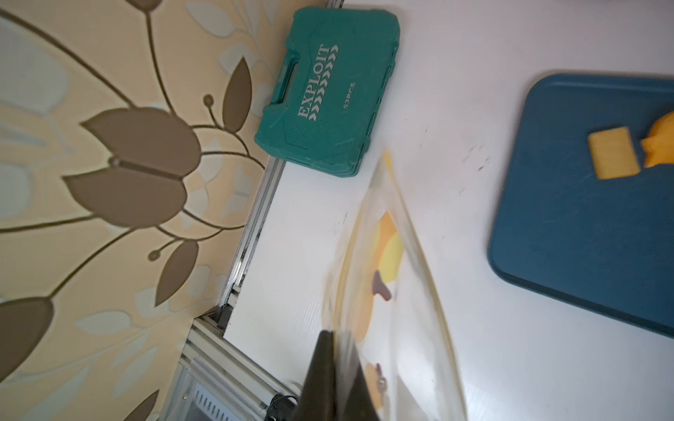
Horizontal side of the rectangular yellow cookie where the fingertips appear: left
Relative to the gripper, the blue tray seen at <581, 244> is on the right.
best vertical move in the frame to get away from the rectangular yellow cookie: down
